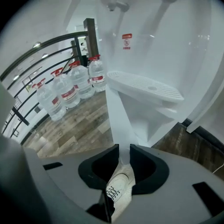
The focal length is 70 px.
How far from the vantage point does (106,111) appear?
74.4cm

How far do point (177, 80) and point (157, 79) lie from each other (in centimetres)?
4.6

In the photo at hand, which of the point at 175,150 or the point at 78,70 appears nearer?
the point at 175,150

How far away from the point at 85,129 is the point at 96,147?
8.94 inches

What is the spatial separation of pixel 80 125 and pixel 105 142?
1.106 ft

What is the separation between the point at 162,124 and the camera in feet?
0.63

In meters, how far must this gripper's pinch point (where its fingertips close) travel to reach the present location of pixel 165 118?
0.17

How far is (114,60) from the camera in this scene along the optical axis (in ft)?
0.60

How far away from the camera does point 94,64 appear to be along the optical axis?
802 millimetres

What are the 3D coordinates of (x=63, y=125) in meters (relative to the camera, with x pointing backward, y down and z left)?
(-0.730, 0.163, 0.604)

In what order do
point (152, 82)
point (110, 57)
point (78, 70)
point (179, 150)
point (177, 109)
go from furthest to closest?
point (78, 70) > point (179, 150) > point (110, 57) > point (152, 82) > point (177, 109)

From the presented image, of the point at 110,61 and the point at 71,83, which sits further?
the point at 71,83

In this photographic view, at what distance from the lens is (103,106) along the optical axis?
0.82 meters

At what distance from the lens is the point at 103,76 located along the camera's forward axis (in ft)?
3.06

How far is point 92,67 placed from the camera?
0.83m

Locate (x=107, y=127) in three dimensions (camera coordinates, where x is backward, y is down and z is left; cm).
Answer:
(-60.3, 14.3, 4.4)

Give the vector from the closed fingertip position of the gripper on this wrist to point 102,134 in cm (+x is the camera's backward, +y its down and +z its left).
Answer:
(-46.3, 13.8, 10.1)

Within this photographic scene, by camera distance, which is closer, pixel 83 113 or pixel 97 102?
pixel 83 113

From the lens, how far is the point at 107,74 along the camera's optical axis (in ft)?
0.66

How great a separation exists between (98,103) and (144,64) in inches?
30.77

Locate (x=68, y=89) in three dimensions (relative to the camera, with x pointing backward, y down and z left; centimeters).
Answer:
(-76.6, -27.8, 56.0)

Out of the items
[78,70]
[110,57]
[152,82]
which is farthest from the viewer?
[78,70]

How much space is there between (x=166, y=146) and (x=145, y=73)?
1.779 feet

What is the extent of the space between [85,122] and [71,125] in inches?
7.89

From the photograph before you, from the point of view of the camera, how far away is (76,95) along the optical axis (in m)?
0.90

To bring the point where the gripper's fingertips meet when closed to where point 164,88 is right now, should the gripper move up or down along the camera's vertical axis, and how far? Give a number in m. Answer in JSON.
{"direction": "up", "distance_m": 0.106}

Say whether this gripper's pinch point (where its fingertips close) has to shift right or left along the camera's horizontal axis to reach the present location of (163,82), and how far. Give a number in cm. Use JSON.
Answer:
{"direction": "right", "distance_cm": 10.0}
